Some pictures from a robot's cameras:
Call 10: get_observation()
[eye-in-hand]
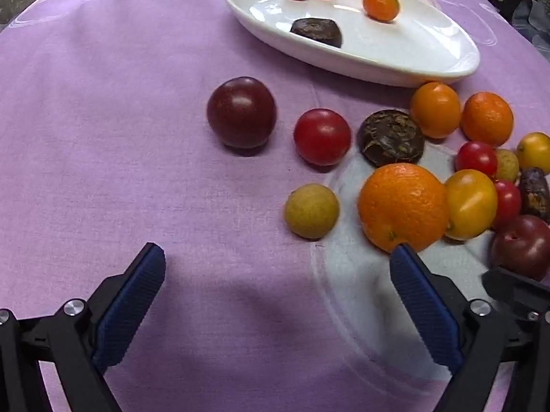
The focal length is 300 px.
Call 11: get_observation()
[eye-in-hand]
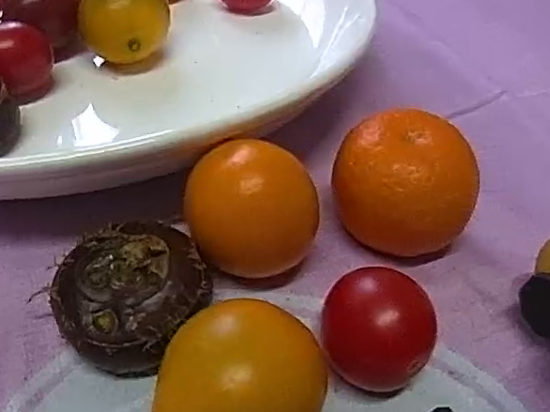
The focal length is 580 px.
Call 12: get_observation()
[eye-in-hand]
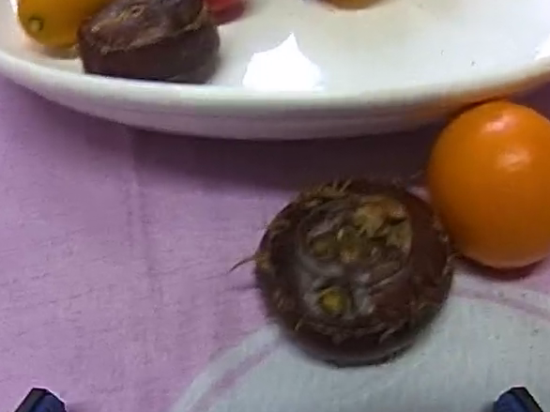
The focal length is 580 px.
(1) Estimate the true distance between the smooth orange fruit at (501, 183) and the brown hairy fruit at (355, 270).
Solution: About 37 mm.
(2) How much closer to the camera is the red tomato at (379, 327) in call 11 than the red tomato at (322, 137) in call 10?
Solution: 20 mm.
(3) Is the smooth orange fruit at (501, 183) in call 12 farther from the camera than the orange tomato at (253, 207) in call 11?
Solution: Nope.
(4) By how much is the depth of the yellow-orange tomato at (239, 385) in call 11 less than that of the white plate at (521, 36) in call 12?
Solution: 68 mm.
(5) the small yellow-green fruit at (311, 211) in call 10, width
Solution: About 24 mm.
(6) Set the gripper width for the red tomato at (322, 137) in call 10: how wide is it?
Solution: About 31 mm.
